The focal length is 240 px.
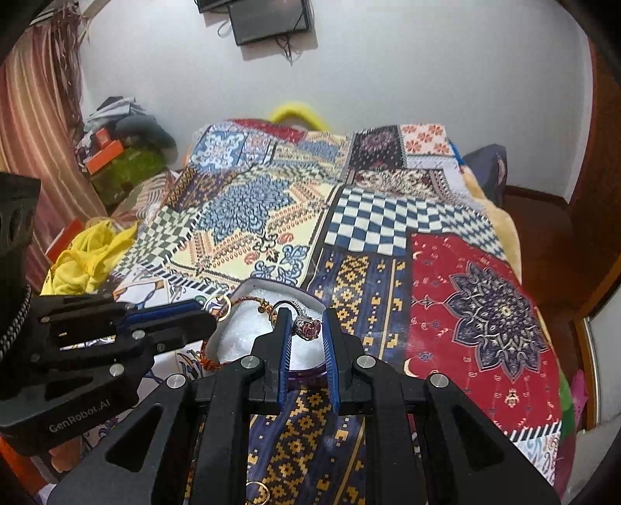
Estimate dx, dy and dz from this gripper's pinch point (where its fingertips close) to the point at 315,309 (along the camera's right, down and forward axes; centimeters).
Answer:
(0.7, -0.1, 2.9)

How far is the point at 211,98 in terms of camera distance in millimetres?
1043

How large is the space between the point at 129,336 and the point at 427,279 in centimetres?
19.1

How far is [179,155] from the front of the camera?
4.378ft

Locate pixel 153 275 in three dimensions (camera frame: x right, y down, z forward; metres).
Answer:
(-0.158, 0.020, 0.216)

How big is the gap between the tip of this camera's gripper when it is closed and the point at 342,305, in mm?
47

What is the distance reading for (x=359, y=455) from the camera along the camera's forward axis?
0.298 feet

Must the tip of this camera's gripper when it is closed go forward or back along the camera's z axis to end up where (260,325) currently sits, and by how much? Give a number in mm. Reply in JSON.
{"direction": "forward", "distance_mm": 28}

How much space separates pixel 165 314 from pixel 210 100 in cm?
136.4

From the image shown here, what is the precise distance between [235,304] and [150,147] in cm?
150.4

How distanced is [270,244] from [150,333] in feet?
0.474

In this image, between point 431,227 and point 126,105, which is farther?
point 126,105

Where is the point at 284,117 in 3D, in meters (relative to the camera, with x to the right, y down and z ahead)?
(-0.097, -0.716, 1.089)

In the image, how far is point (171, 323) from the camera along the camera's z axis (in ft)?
0.337

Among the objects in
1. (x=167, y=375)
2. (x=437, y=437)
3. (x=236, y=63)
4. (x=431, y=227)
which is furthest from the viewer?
(x=236, y=63)

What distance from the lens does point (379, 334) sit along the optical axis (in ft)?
0.477

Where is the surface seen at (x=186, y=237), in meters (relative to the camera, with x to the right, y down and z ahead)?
(-0.137, -0.022, 0.257)

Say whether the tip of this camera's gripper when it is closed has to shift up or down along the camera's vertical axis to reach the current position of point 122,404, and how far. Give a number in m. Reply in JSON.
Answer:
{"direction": "down", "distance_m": 0.019}

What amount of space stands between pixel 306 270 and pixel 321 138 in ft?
1.567

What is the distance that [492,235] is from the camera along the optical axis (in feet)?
0.756

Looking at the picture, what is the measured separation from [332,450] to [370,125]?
125.5 cm

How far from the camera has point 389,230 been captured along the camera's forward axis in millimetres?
219

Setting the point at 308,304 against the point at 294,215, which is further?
the point at 294,215

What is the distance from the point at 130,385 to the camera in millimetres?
61

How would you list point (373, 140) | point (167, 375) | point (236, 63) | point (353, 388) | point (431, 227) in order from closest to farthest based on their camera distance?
1. point (353, 388)
2. point (167, 375)
3. point (431, 227)
4. point (373, 140)
5. point (236, 63)

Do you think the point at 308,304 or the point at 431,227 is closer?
the point at 308,304

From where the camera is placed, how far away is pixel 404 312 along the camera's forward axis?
151 mm
